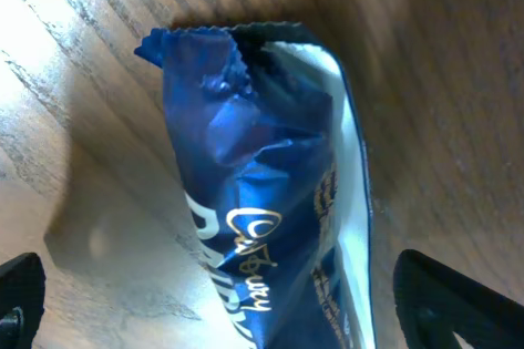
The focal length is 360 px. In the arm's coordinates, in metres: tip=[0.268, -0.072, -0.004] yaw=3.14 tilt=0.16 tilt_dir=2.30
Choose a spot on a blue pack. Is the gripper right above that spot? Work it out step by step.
Blue pack: at (262, 115)
Going straight down, the gripper lands at: (208, 250)
Gap right in the image: about 0.006 m
Gap up in the image: about 0.056 m
Image right, in the arm's axes = (cos(yaw), sin(yaw)) = (cos(3.14), sin(3.14)) = (-1.000, 0.002)
Image up, in the arm's axes = (-sin(yaw), cos(yaw)) = (-0.002, -1.000)
Move = gap right * image right + gap up * image up = 0.006 * (-1.000, 0.002) + 0.056 * (-0.002, -1.000) = (-0.006, -0.056) m
New position = tip + move = (0.268, -0.072) + (-0.006, -0.056) = (0.262, -0.128) m
Distance to move = sqrt((-0.006)^2 + (-0.056)^2) = 0.056 m
Lined up (within 0.02 m)? 0.056 >= 0.02, so no
